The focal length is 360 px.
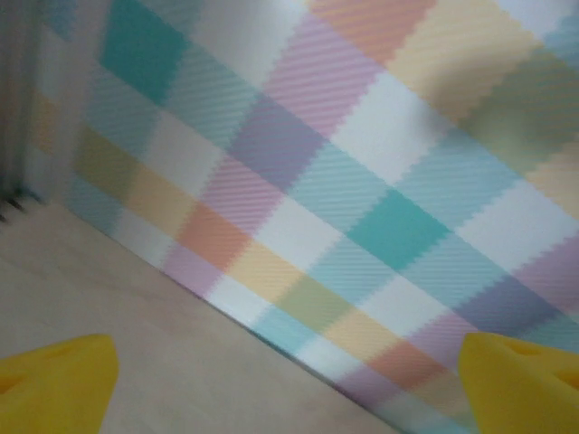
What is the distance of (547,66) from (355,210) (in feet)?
0.713

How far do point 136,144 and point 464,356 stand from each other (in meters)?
0.445

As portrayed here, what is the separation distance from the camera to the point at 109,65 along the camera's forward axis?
397mm

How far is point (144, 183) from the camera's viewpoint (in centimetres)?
47.9

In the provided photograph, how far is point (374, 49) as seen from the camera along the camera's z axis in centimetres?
31.7

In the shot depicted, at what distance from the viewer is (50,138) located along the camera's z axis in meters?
0.480

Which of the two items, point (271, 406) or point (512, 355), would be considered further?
point (271, 406)

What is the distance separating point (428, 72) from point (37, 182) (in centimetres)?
55.2

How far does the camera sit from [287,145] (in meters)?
0.393

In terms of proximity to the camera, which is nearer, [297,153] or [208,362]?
[297,153]

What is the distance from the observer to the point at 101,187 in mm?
505

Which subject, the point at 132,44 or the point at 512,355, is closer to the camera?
the point at 512,355

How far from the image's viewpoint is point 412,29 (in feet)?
0.988

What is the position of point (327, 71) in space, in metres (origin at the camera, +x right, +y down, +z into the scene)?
(0.042, -0.140, 0.339)

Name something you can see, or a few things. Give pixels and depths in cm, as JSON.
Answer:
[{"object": "pastel checked wall", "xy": [362, 181], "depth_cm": 39.2}]

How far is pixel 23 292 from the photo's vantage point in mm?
442

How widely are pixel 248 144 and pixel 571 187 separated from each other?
32.8 centimetres

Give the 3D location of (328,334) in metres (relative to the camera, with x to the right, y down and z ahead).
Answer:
(0.069, 0.180, 0.546)
